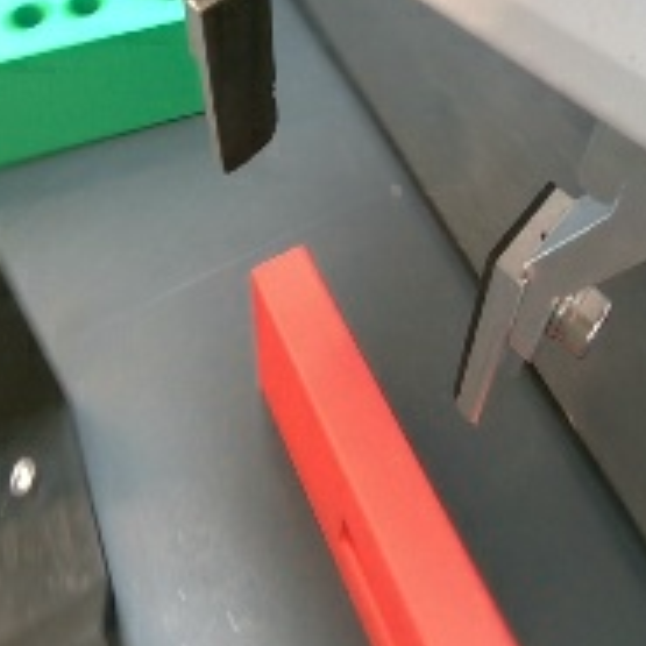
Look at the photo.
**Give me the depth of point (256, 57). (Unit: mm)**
134

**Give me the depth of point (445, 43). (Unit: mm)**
318

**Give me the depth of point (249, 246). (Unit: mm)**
305

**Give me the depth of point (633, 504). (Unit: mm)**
228

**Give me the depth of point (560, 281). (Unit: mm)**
100

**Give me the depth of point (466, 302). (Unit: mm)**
291

